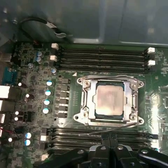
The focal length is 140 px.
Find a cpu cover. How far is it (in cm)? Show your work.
Location: (87, 102)
Opposite edges: (81, 100), (137, 100)
Apparent size = 137 − 81 = 56 px
Real size ≈ 8.3 cm
Distance from the camera = focal length × real size ÷ apparent size = 140 × 8.3 ÷ 56 = 20.8 cm
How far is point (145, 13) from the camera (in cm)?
15.6
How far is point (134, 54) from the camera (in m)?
0.220
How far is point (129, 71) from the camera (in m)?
0.216
